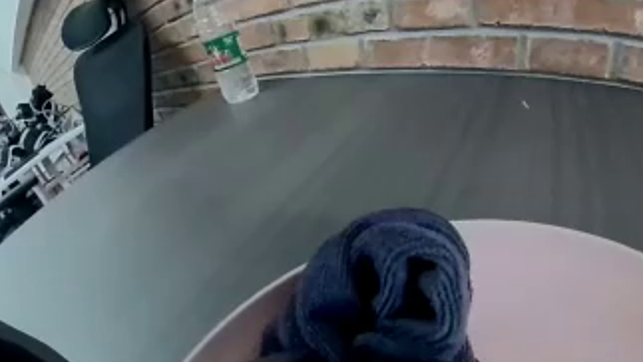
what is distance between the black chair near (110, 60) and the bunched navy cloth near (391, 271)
93.5 centimeters.
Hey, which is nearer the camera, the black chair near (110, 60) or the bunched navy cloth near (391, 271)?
The bunched navy cloth.
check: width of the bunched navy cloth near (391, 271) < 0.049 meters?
No.
